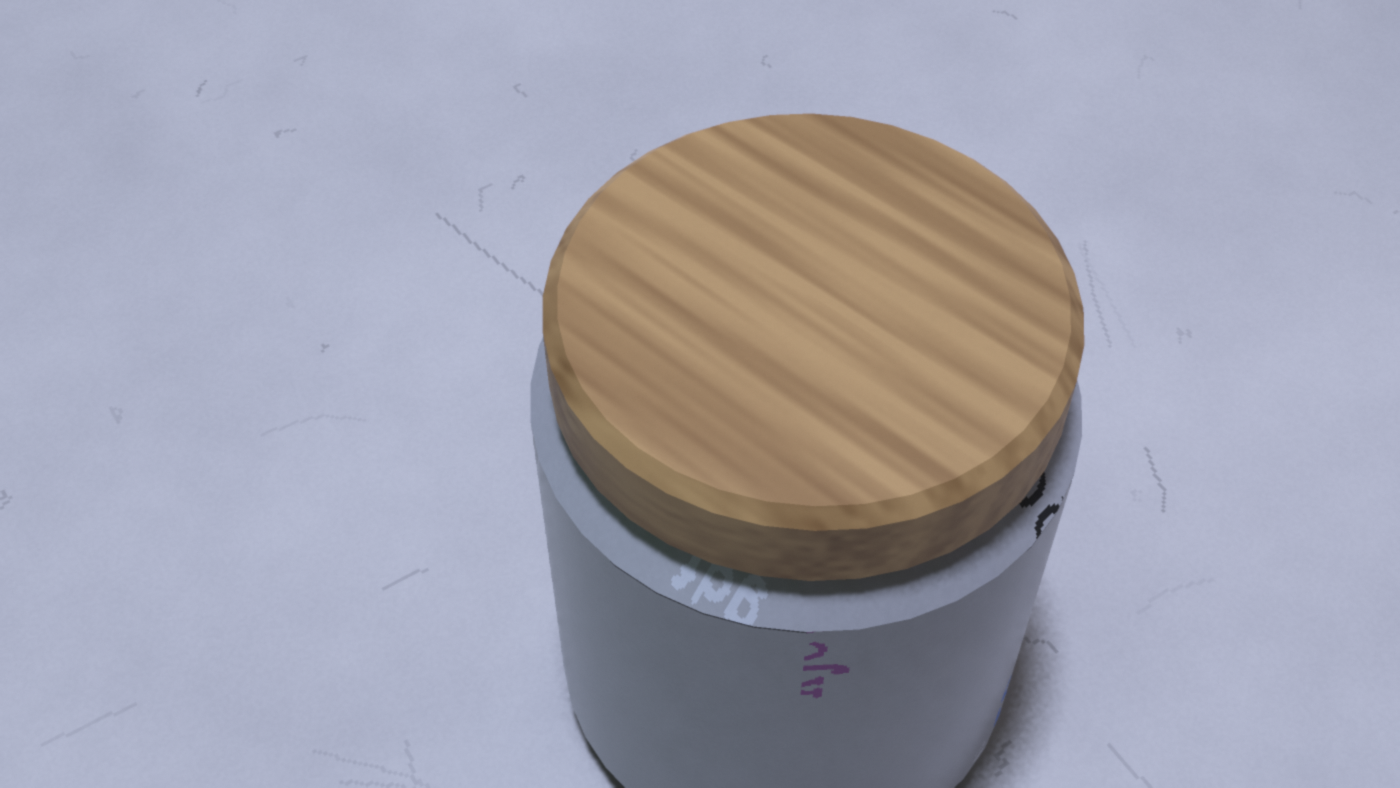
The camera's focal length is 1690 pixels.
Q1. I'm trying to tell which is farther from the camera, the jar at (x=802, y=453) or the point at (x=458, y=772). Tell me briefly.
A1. The point at (x=458, y=772).

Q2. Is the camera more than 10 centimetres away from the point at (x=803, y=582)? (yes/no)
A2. yes

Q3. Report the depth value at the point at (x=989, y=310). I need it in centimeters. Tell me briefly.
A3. 20.8 centimetres.

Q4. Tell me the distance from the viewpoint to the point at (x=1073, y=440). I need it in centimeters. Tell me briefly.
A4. Close to 22.0 centimetres.

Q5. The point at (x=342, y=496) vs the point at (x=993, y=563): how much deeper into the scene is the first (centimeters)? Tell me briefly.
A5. 9.7 centimetres, approximately.

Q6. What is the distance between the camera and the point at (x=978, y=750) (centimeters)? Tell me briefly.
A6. Close to 26.4 centimetres.

